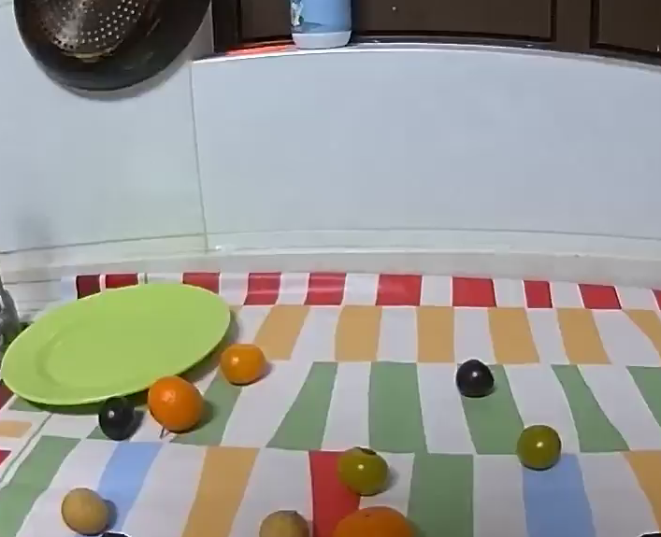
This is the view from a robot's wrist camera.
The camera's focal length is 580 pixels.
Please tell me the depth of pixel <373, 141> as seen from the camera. Approximately 0.553 m.
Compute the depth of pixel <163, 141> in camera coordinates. Approximately 0.571 m.
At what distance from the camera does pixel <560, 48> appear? Approximately 0.555 m.
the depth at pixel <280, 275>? Approximately 0.590 m.
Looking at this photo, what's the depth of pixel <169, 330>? Approximately 0.516 m.
